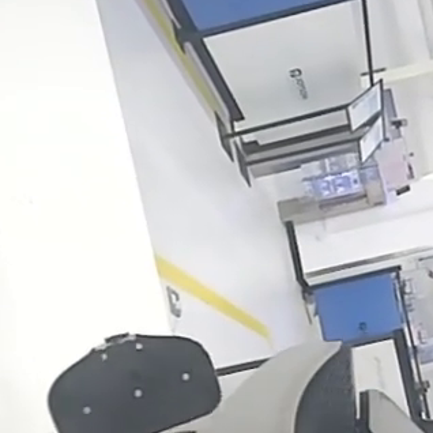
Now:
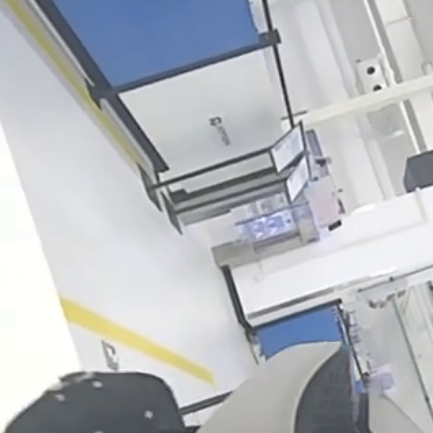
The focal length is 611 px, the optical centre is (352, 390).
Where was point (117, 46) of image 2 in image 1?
out of view
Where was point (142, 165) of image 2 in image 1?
[218, 113]
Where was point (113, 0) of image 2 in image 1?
out of view
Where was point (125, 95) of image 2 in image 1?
[210, 40]
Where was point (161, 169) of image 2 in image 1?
[236, 118]
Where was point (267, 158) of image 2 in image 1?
[343, 115]
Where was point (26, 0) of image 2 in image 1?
out of view
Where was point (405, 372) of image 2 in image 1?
out of view
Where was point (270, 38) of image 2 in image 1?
out of view
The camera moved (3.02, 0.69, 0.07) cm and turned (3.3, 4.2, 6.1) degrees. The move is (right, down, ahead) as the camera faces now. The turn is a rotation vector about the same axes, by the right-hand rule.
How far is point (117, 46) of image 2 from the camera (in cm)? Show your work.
In image 1: out of view, so can't triangulate
Estimated depth ≈ 267.5 cm
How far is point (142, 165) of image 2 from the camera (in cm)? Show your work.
In image 1: (218, 113)
Lens distortion: small
With the camera's turn undone = (218, 113) rotated by (-3.3, -4.2, -6.1) degrees = (147, 167)
Parallax in x = 147 − 142 = 5 px, too small to triangulate
Estimated depth ≈ 330.2 cm
